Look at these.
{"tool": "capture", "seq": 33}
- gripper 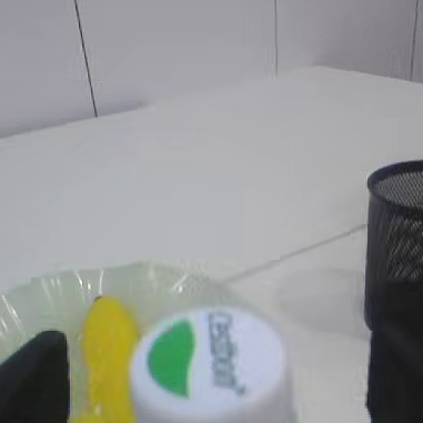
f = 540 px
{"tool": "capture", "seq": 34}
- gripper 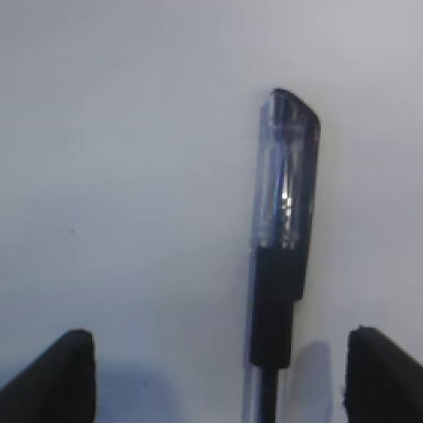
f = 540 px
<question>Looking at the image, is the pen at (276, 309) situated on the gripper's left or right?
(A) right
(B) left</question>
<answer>(A)</answer>
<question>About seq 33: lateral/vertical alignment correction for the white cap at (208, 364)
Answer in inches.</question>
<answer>Left: 0.1 inches and up: 0.4 inches</answer>
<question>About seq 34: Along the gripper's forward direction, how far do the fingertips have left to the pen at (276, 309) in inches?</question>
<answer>0.7 inches</answer>
